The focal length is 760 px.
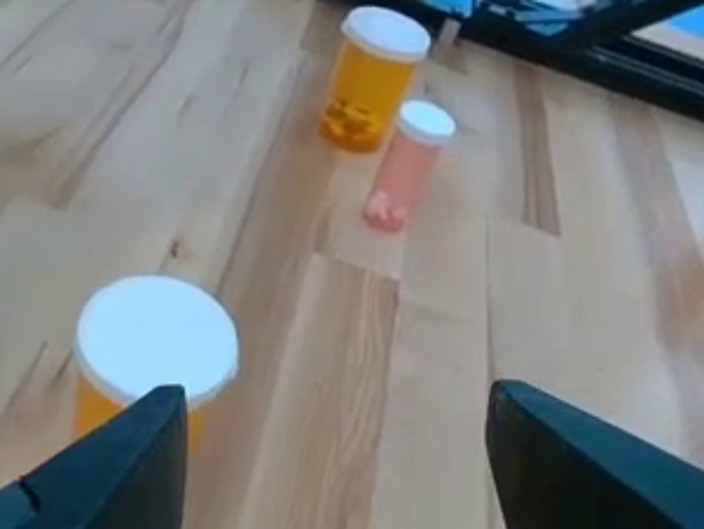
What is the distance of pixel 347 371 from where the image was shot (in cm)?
31.0

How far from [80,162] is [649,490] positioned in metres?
0.323

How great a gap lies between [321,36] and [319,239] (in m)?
0.210

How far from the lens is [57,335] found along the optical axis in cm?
27.3

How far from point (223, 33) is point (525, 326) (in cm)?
26.4

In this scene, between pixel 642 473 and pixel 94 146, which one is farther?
pixel 94 146

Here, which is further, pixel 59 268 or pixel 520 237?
pixel 520 237

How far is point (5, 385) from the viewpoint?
0.251 metres

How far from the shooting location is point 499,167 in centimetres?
46.7

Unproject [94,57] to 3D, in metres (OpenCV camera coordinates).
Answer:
(-0.145, -0.117, 0.415)

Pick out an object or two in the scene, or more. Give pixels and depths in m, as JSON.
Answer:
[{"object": "orange white-capped bottle", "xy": [148, 354], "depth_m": 0.200}]

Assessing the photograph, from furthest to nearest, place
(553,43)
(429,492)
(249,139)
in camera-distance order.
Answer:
(553,43)
(249,139)
(429,492)

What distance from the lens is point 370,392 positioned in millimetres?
306

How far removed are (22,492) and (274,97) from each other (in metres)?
0.395

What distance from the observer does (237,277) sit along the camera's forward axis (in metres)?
0.328

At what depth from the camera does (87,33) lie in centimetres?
42.9

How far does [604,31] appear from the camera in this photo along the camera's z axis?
58.2 cm

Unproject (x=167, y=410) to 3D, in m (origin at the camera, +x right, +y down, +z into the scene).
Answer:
(-0.023, 0.018, 0.092)
